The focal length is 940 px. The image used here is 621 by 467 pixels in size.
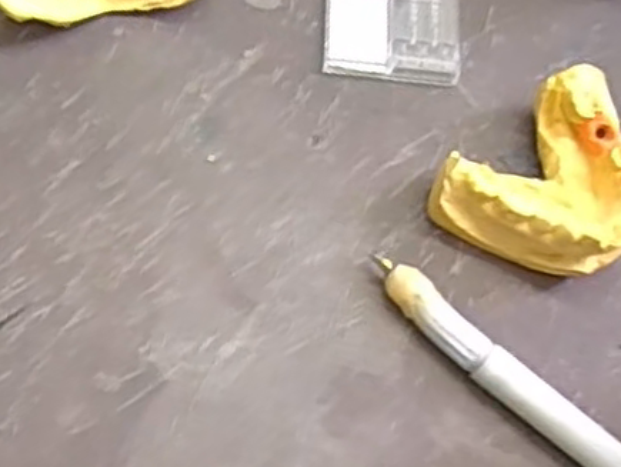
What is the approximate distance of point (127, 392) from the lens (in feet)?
0.865

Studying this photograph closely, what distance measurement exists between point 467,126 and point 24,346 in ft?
0.507

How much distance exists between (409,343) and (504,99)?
0.090 meters

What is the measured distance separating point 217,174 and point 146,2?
2.48 inches

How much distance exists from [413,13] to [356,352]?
11.5 cm

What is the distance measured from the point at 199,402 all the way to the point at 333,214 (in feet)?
0.232

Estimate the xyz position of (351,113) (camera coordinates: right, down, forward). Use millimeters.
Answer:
(13, -39, 304)

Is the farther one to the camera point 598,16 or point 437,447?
point 598,16

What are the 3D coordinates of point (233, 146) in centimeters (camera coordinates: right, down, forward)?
(-2.4, -2.7, 29.4)

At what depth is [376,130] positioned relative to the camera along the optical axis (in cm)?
30.3

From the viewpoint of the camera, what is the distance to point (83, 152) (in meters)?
0.286

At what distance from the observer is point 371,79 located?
0.308 m

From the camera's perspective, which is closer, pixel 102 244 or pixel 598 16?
pixel 102 244

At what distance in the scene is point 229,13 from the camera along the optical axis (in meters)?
0.309

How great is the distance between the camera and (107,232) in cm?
27.8

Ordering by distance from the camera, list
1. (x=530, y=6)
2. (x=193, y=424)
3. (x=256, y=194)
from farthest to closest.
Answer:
(x=530, y=6) > (x=256, y=194) > (x=193, y=424)

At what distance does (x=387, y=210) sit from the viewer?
0.967 ft

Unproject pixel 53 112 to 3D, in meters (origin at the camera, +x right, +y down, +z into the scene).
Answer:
(-0.081, -0.038, 0.289)

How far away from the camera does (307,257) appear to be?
286mm

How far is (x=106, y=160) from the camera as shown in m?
0.285

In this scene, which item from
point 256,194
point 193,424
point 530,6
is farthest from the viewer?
point 530,6

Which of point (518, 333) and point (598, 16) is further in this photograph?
point (598, 16)

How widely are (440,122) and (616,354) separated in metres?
0.088
